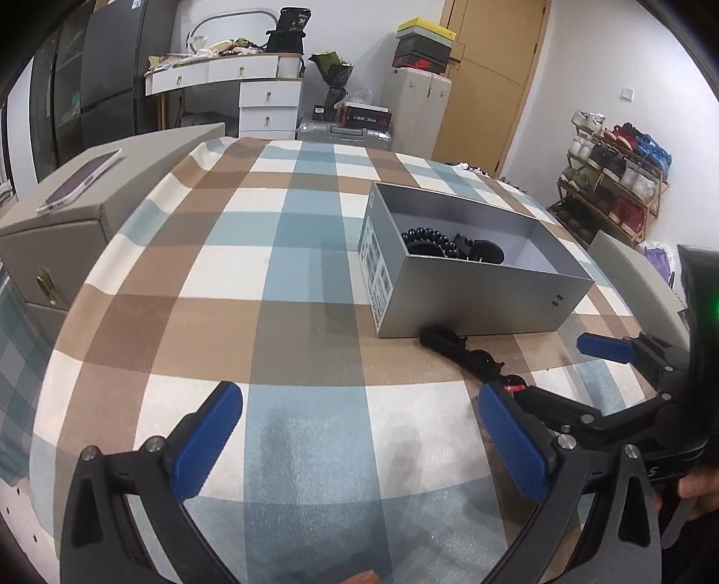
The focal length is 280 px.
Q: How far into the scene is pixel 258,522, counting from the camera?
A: 0.089 metres
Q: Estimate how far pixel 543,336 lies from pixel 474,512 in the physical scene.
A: 0.167 metres
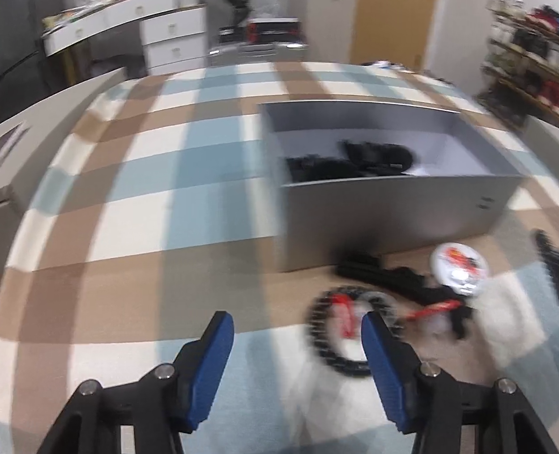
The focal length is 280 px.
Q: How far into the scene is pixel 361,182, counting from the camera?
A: 0.120 metres
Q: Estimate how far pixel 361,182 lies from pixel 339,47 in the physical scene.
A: 1.610 metres
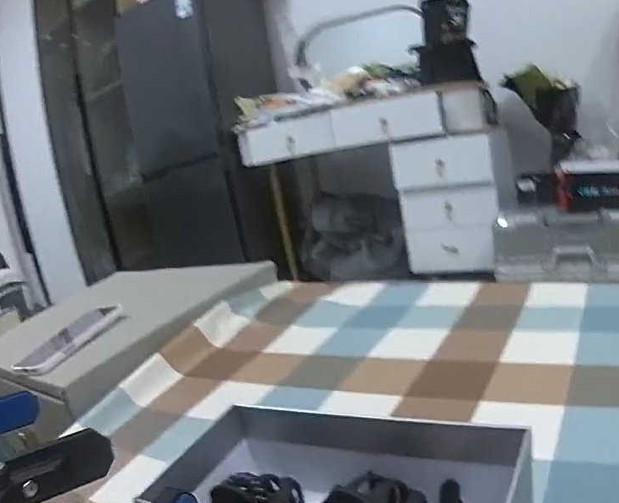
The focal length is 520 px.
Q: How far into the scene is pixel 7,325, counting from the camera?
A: 0.993 metres
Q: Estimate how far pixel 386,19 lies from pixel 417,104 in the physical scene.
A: 0.597 metres
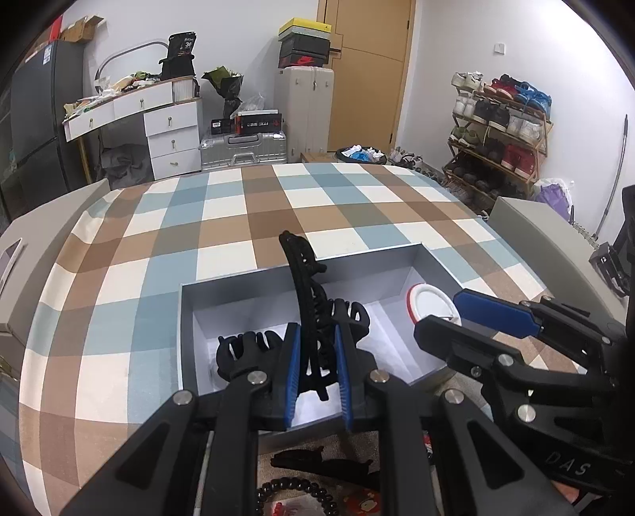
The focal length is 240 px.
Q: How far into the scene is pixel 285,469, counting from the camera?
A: 0.113 metres
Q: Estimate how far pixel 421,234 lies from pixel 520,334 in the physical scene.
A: 0.236 metres
